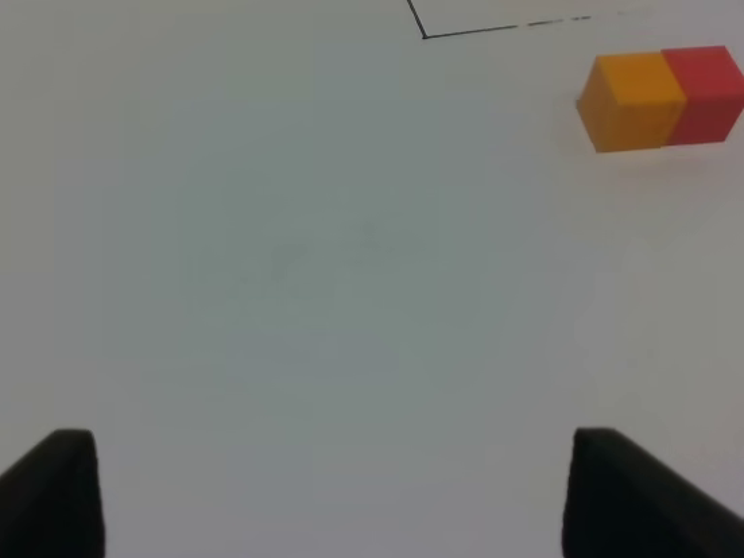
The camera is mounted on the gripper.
Q: Tell me how far it is between the red cube at pixel <709, 76> and the orange block at pixel <631, 105>. Reply in plain English.
A: Looks like 4.9 cm.
Q: Is the breadth of the orange block at pixel <631, 105> smaller than 8 cm? (Y/N)
A: Y
